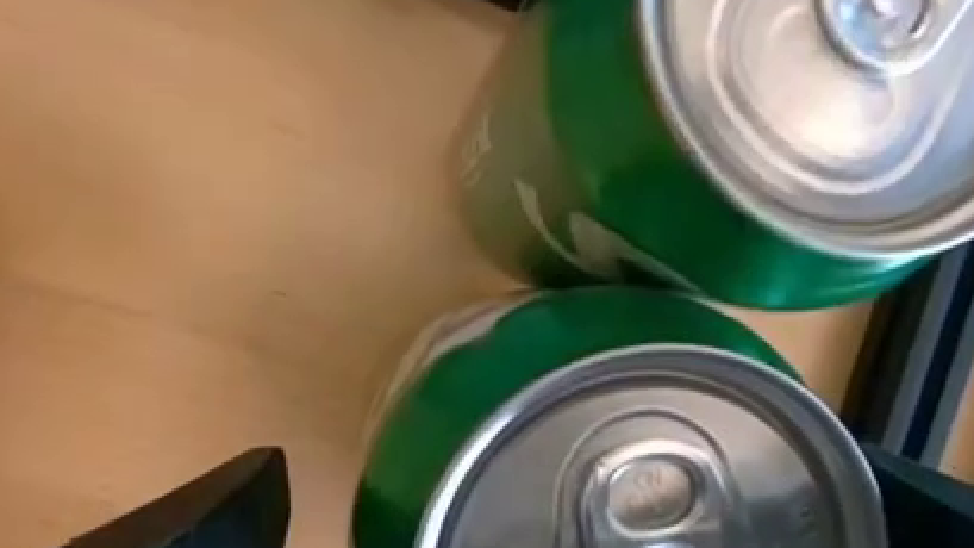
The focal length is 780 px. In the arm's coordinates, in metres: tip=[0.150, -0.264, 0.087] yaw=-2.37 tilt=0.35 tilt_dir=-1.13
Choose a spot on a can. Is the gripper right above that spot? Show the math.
Can: at (620, 539)
Where the gripper would land: (572, 496)
Gap right in the picture: about 0.000 m
Gap up in the picture: about 0.000 m
Picture right, in the arm's axes = (cos(yaw), sin(yaw)) = (cos(-2.37), sin(-2.37)) = (-0.717, -0.697)
Picture up, in the arm's axes = (-sin(yaw), cos(yaw)) = (0.697, -0.717)
Move = gap right * picture right + gap up * picture up = 0.000 * (-0.717, -0.697) + 0.000 * (0.697, -0.717) = (0.000, 0.000) m
New position = tip + move = (0.150, -0.264) + (0.000, 0.000) = (0.150, -0.264) m
Length of the move = sqrt(0.000^2 + 0.000^2) = 0.000 m
Lined up (within 0.02 m)? 0.000 < 0.02, so yes
